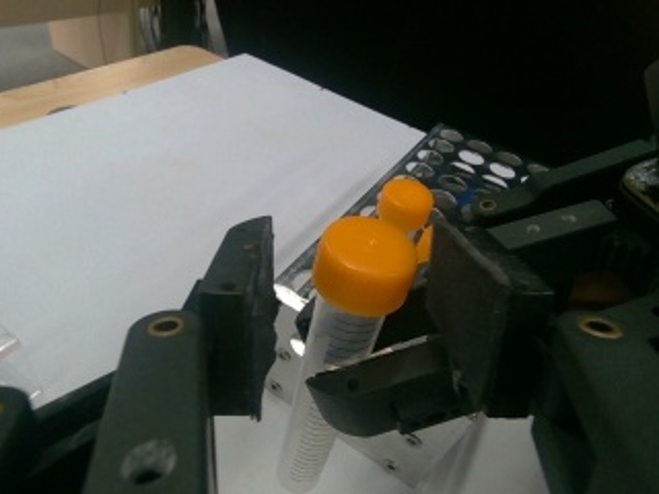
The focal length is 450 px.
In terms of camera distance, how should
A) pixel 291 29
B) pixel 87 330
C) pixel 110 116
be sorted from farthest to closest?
pixel 291 29, pixel 110 116, pixel 87 330

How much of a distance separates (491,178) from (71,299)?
0.933ft

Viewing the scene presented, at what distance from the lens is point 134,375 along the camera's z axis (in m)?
0.06

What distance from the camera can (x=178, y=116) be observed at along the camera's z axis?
43.9 centimetres

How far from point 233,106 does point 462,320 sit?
443 millimetres

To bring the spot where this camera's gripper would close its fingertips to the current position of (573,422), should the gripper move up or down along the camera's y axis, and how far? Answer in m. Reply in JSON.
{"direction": "down", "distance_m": 0.019}

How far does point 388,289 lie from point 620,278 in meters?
0.07

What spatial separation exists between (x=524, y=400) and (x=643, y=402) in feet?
0.09

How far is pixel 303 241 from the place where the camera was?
0.34 meters

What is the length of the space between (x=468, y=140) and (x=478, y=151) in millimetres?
14

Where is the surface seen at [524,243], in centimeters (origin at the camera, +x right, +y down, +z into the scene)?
(5.6, -0.1, 13.1)

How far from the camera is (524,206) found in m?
0.14

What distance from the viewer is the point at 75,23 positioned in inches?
66.81

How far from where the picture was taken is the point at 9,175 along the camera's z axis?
12.82 inches

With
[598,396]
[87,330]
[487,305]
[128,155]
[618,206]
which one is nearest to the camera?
[598,396]

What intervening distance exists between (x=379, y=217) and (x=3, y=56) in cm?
232.0

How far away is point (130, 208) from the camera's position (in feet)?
1.07

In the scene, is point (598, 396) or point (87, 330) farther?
point (87, 330)

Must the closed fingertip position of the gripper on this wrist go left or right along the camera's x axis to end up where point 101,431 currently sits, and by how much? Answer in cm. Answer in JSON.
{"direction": "left", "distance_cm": 3.1}

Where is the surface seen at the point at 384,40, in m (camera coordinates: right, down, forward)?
(0.130, -0.498, 1.081)

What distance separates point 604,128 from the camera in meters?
0.86

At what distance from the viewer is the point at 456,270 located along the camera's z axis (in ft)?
0.30

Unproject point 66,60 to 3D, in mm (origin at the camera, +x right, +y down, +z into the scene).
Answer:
(-1163, -826, 1908)

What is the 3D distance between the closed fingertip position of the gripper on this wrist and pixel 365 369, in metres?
0.02

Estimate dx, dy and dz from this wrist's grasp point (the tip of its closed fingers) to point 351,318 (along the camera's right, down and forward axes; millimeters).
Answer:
(2, 11, 3)

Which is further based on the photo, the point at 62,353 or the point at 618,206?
the point at 62,353

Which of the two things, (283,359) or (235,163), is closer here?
(283,359)
